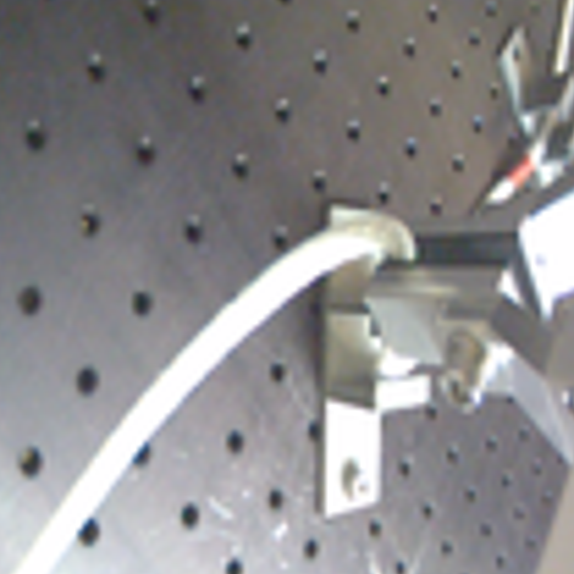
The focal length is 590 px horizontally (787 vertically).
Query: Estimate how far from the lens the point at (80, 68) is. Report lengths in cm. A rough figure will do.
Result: Relative to the camera, the point at (80, 68) sits at a depth of 16 cm.
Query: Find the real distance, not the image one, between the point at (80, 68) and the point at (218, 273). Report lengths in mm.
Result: The actual distance between the point at (80, 68) and the point at (218, 273) is close to 67 mm.
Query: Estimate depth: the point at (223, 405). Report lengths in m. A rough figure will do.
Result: The point at (223, 405) appears at a camera distance of 0.19 m.
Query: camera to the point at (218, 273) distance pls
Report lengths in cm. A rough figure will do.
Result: The z-distance from the camera to the point at (218, 273) is 19 cm.
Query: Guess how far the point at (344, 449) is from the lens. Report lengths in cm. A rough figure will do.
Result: From the lens, the point at (344, 449) is about 22 cm away.
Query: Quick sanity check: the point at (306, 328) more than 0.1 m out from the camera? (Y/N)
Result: Y
